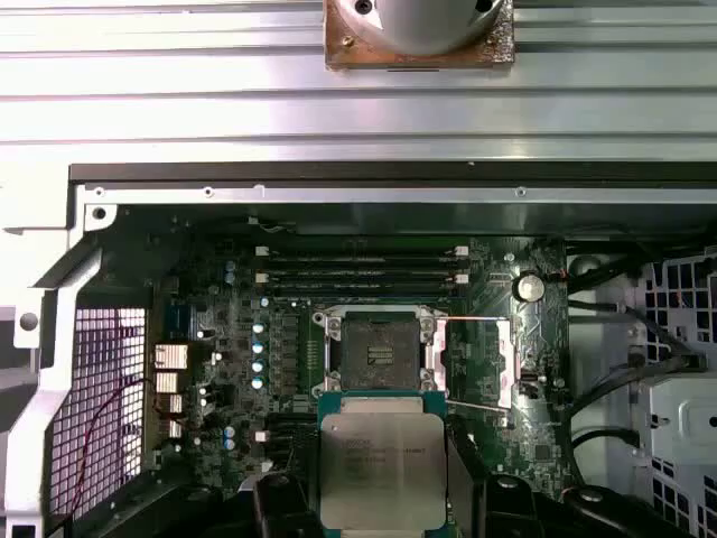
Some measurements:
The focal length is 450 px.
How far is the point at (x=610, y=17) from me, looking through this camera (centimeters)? 36.9 centimeters
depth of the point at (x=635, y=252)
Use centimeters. 34.6 centimeters
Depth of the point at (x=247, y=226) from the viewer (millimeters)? 316 millimeters
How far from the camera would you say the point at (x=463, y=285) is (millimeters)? 323 millimeters
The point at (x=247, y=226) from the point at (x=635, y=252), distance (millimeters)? 299 millimeters
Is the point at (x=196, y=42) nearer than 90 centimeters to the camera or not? yes
